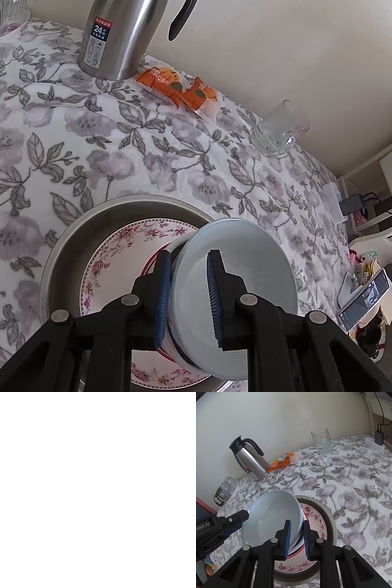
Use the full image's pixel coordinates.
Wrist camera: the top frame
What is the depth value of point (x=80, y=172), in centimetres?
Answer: around 27 centimetres
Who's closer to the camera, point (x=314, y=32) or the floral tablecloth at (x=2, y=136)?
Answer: the floral tablecloth at (x=2, y=136)
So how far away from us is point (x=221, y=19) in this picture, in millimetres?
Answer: around 381 millimetres
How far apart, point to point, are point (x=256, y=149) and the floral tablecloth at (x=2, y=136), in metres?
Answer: around 0.47 metres
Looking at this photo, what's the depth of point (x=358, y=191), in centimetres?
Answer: around 74 centimetres
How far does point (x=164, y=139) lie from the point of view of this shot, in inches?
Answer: around 14 inches
